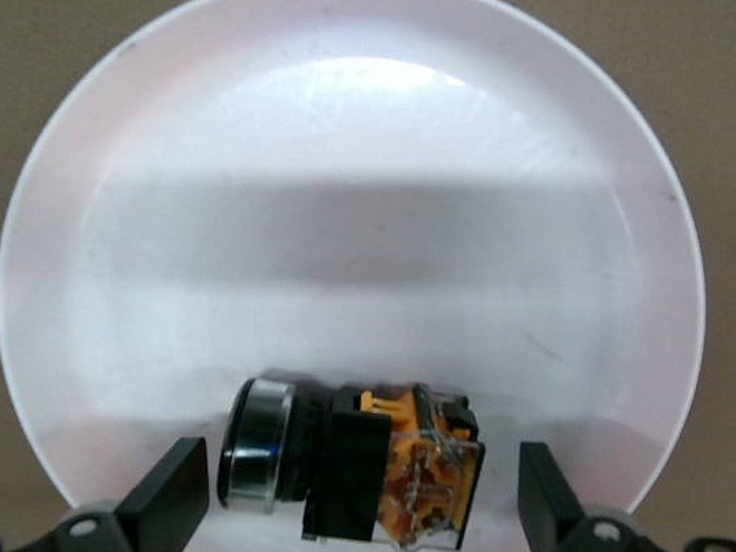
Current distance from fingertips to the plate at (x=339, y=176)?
3.4 in

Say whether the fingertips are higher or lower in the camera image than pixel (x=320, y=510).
higher

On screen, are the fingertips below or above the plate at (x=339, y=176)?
below

